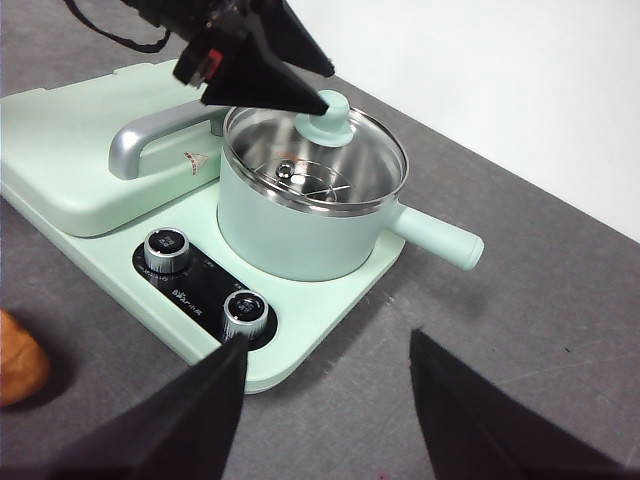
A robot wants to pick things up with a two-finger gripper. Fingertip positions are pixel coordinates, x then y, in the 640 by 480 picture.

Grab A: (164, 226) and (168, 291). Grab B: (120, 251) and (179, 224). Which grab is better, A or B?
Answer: A

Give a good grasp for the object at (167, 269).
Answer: [[131, 268], [195, 243]]

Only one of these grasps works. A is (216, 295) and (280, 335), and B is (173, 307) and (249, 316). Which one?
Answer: A

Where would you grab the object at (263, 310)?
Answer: [[208, 311], [281, 324]]

